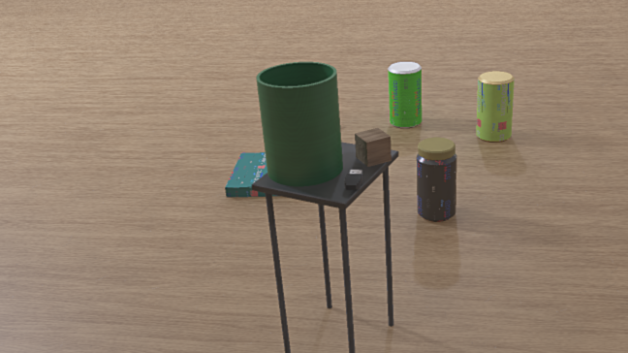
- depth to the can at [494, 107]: 125.8cm
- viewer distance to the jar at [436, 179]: 101.3cm
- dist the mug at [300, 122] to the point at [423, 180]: 41.3cm
